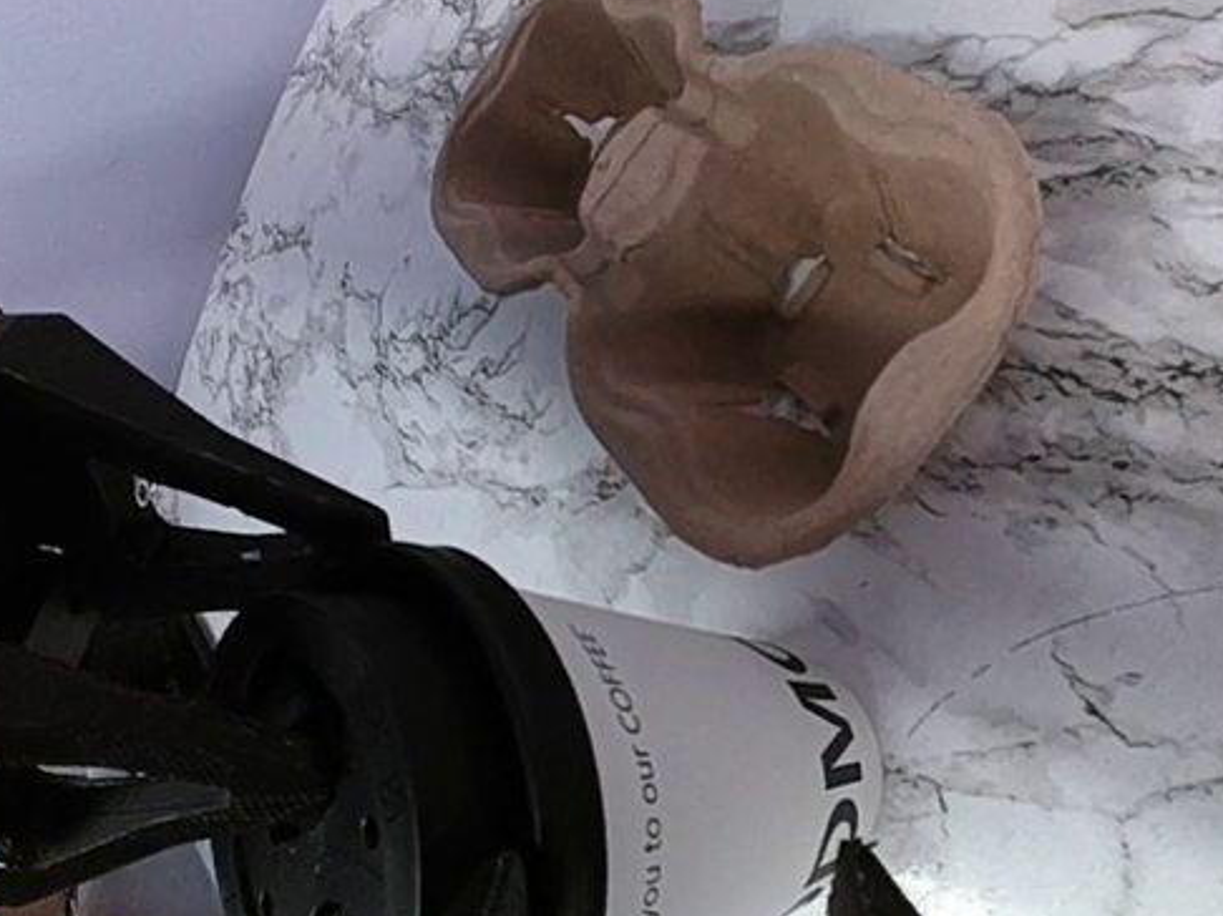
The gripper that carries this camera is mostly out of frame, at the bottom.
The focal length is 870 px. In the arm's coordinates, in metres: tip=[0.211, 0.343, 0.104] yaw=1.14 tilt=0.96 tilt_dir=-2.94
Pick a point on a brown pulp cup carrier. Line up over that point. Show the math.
Brown pulp cup carrier: pixel (781, 235)
Spot straight below the gripper: (978, 793)
Offset right in the picture ≈ -0.034 m
Offset up in the picture ≈ 0.134 m
Picture right, in the arm's axes = (cos(yaw), sin(yaw)) = (cos(1.14), sin(1.14)) = (0.418, 0.909)
Picture up, in the arm's axes = (-sin(yaw), cos(yaw)) = (-0.909, 0.418)
Move = offset right × picture right + offset up × picture up = -0.034 × (0.418, 0.909) + 0.134 × (-0.909, 0.418) = (-0.136, 0.025) m
Goal = tip + move = (0.211, 0.343) + (-0.136, 0.025) = (0.075, 0.368) m
Length of the move = √((-0.136)² + 0.025²) = 0.138 m
Lined up before moving (within 0.02 m)? 0.138 ≥ 0.02, so no
